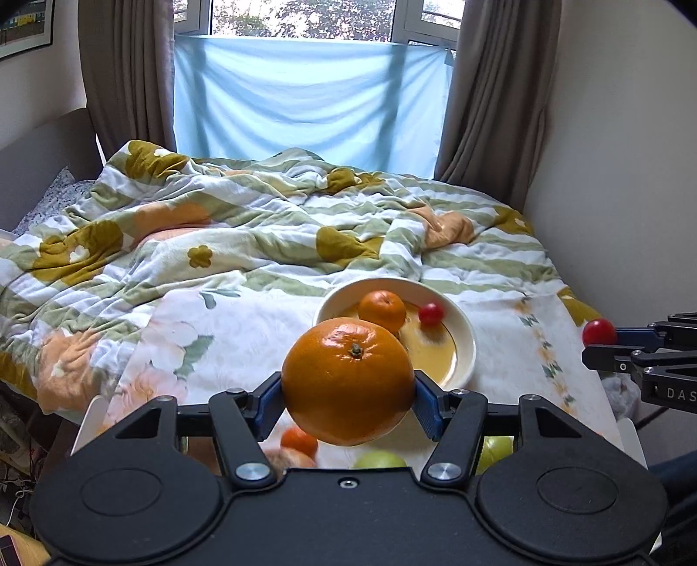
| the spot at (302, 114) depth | 50.9 in |
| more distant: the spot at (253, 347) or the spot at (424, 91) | the spot at (424, 91) |
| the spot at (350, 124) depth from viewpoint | 52.6 in |
